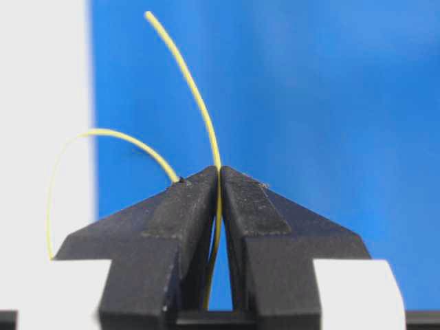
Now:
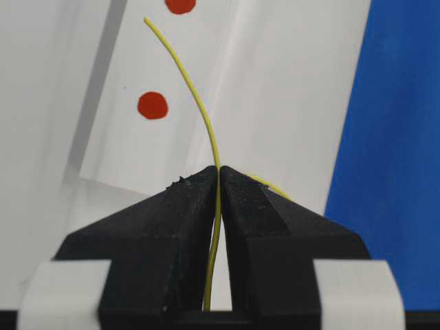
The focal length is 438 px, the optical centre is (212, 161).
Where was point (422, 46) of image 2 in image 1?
out of view
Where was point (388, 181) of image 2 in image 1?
[169, 123]
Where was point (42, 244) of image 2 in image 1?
out of view
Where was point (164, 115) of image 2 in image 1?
out of view
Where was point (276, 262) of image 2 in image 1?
on the gripper
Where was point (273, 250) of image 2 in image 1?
on the gripper
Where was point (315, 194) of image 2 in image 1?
[91, 151]
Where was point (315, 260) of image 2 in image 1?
on the gripper
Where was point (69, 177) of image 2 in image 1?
out of view
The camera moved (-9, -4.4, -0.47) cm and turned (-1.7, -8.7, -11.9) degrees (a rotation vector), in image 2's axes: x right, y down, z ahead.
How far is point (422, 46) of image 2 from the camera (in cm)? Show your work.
Match in image 1: out of view, so can't triangulate
Depth ≈ 28.1 cm
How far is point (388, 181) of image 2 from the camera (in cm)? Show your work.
Match in image 1: (169, 123)
Lens distortion: small
Without the rotation = (169, 123) rotated by (1.7, 8.7, 11.9) degrees = (245, 109)
Shift in x = 245 - 388 = -143 px
Pixels from centre = 245 - 212 = 33 px
Depth = (focal length · move right - pixels from centre · move ahead) / shift = (438 · (-9) - 33 · (-0.47)) / (-143) = (-3942 - (-15.51)) / (-143) = -3926.49 / (-143) = 27.5 cm
